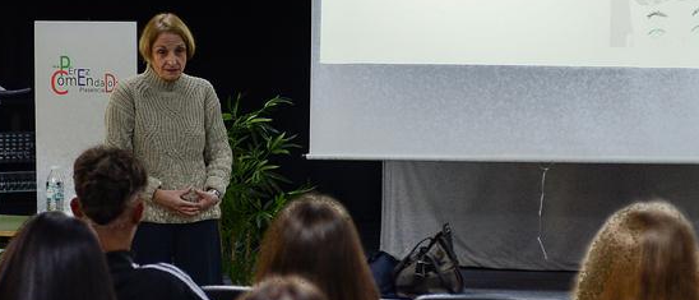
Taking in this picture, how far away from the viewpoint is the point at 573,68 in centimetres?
717

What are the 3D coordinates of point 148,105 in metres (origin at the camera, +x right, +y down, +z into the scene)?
(-0.69, -0.15, 5.45)

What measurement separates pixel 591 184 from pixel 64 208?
9.44 feet

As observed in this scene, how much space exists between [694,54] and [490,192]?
1.55 metres

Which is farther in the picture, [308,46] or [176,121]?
[308,46]

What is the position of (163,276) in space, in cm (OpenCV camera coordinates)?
(-37, 25, 315)

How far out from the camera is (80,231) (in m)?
2.39

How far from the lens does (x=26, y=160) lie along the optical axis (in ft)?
26.8

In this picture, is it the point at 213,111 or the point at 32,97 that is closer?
the point at 213,111

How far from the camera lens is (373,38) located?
23.6 ft

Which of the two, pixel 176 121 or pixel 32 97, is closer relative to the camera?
pixel 176 121

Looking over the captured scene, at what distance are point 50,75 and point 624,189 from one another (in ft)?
9.88

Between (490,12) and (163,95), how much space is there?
2177 mm

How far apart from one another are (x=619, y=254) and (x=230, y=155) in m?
3.19

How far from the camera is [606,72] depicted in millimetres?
7148

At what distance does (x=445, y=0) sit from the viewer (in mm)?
7174

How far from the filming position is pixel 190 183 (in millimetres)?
5456

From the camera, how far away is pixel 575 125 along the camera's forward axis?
7.24 meters

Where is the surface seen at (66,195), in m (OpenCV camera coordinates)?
(-1.23, 0.20, 6.87)

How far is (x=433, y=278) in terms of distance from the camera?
674cm

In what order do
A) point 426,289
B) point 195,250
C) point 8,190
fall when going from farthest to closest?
point 8,190 → point 426,289 → point 195,250

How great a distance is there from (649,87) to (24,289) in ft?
16.8

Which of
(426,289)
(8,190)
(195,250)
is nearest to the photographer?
(195,250)
